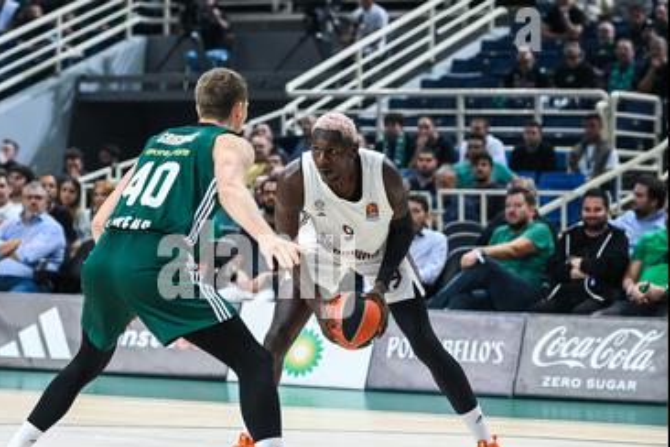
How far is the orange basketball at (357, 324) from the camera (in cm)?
869.5
